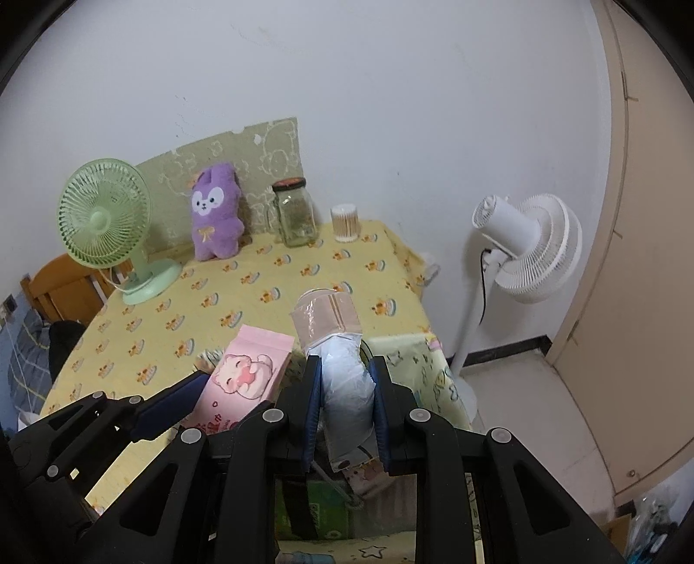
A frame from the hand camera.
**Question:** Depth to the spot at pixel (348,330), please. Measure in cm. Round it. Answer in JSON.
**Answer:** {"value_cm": 12}

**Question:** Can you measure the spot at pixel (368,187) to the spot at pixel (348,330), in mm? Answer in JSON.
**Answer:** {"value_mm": 564}

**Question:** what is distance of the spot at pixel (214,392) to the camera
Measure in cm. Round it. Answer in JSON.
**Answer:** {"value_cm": 12}

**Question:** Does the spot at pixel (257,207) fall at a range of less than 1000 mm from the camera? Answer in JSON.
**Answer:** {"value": true}

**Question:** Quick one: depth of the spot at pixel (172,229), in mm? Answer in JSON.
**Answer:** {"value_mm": 616}

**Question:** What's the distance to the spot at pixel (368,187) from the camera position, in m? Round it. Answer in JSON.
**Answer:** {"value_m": 0.61}

